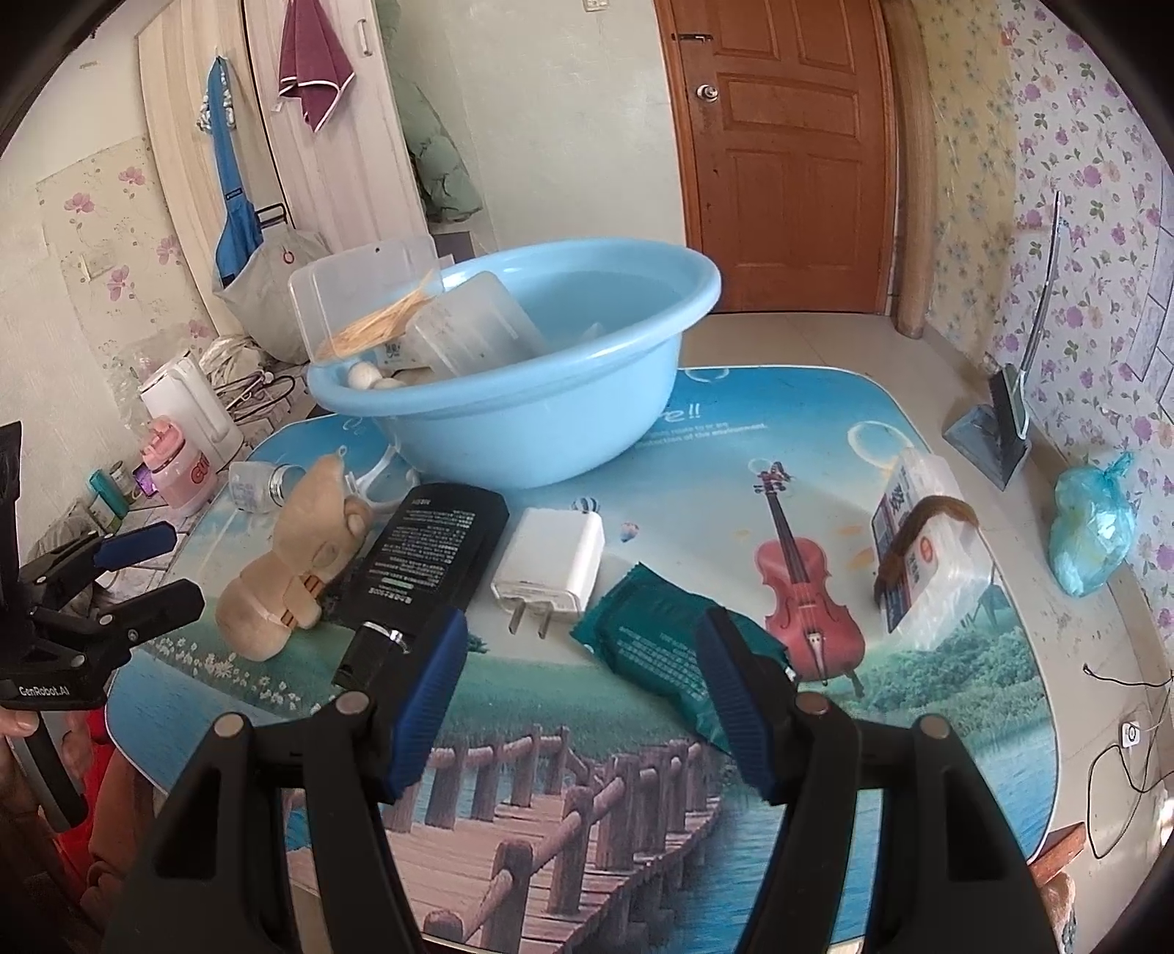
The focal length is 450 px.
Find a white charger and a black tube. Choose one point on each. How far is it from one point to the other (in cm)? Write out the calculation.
White charger: pixel (551, 565), depth ≈ 17.9 cm
Black tube: pixel (425, 565), depth ≈ 19.2 cm
Difference across the image ≈ 5.8 cm
Depth difference = 19.2 − 17.9 = 1.3 cm
Straight-line distance = √(difference across the image² + depth difference²) = √(5.8² + 1.3²) = 5.9 cm
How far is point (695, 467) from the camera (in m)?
0.247
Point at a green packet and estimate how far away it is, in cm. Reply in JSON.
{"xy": [660, 646], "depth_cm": 16.1}
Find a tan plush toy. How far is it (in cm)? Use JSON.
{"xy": [293, 565], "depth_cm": 18.2}
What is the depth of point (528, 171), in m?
1.236
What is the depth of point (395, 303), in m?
0.220
